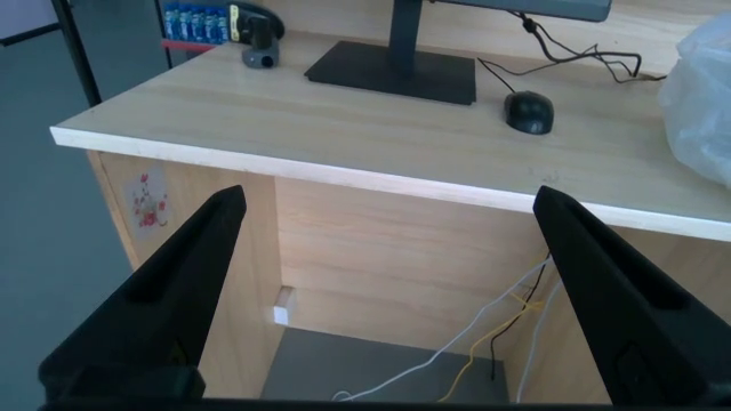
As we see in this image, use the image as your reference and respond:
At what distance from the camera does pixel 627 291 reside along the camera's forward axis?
0.274ft

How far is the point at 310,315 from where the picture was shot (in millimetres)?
1178

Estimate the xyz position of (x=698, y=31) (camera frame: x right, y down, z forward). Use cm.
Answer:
(38.5, -20.7, 42.7)

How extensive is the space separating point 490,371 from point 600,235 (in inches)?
46.39

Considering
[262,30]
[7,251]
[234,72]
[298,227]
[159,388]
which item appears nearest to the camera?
[159,388]

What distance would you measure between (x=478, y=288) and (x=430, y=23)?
676mm

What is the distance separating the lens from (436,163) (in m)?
0.340

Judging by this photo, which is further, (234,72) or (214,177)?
(214,177)

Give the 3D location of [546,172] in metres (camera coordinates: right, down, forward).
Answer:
(0.170, -0.035, 0.348)

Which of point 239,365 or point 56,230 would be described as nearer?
point 239,365

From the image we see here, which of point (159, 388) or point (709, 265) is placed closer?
point (159, 388)

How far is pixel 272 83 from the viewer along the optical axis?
1.541 ft

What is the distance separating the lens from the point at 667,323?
7.4 cm

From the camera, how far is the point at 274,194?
2.910 feet

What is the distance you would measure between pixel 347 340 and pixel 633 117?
0.969m

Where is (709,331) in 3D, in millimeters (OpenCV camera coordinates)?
(68, 24, 73)

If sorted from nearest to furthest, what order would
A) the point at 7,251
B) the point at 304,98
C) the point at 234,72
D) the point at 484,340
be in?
the point at 304,98
the point at 234,72
the point at 484,340
the point at 7,251

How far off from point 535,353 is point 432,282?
32.0cm

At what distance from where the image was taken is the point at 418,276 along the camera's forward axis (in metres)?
1.011

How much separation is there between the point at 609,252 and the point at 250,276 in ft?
2.756

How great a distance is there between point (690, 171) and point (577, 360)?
565 millimetres

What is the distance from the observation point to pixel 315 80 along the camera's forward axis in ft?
1.590

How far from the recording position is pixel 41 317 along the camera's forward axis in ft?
4.189
